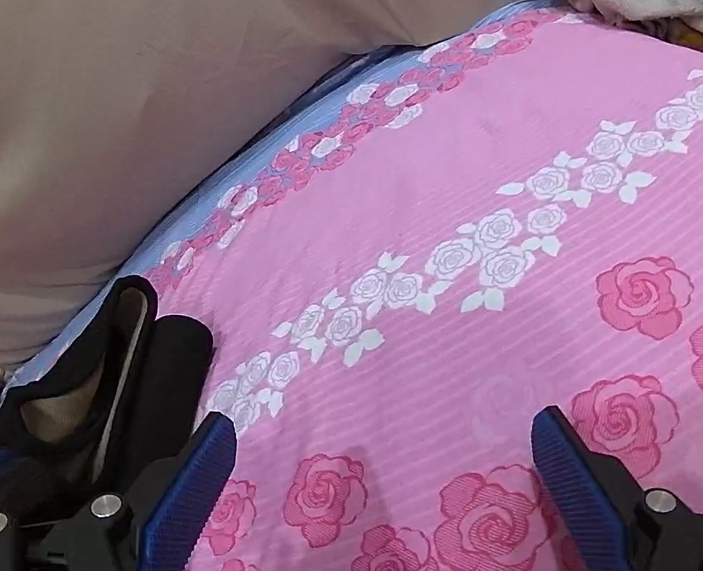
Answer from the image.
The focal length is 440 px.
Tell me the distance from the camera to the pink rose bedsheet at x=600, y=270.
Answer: ~137 millimeters
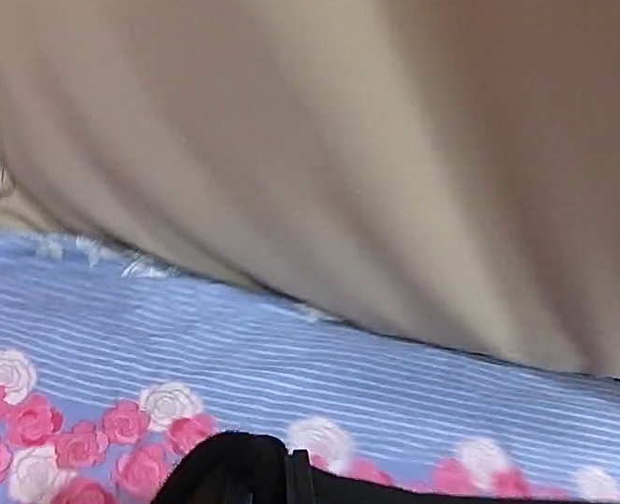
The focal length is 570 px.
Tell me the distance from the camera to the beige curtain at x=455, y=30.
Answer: ~227 millimeters
